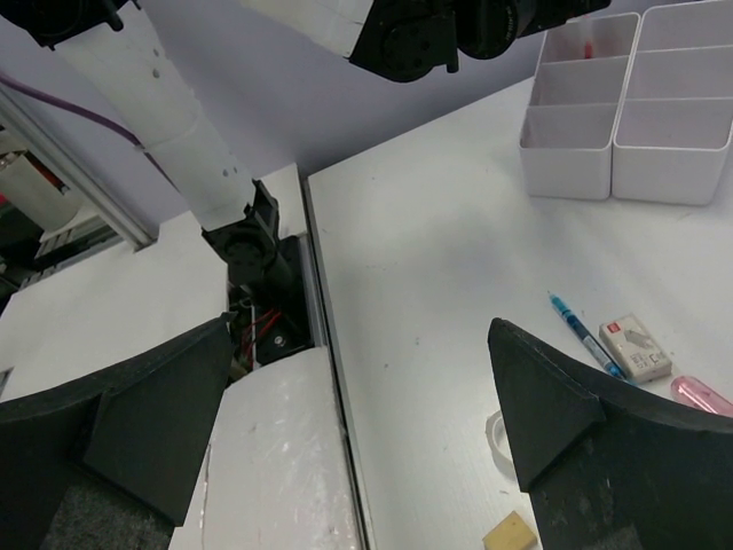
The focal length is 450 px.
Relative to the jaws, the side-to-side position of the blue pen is 19 cm to the right.
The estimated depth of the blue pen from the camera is 39 cm.
